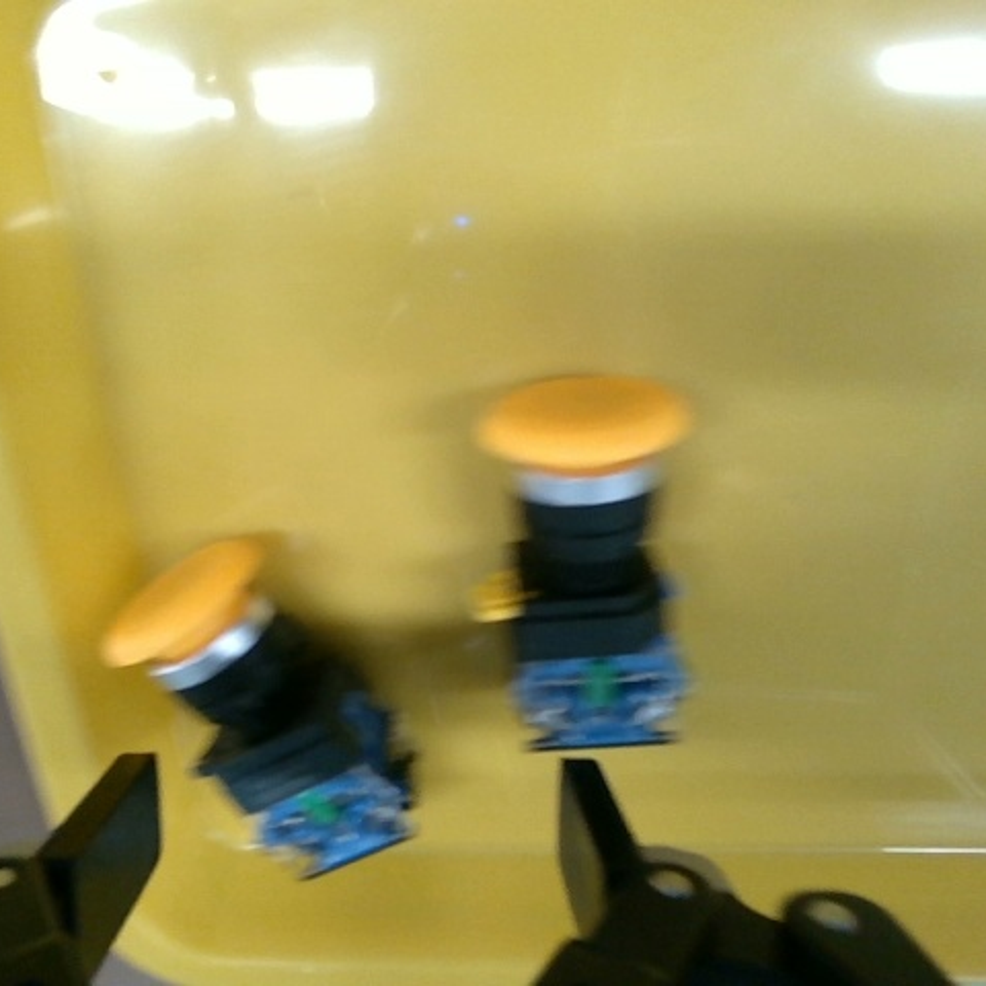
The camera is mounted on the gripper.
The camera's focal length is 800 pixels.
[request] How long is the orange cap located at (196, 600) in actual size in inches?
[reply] 1.7 inches
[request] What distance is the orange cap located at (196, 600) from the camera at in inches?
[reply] 6.9 inches
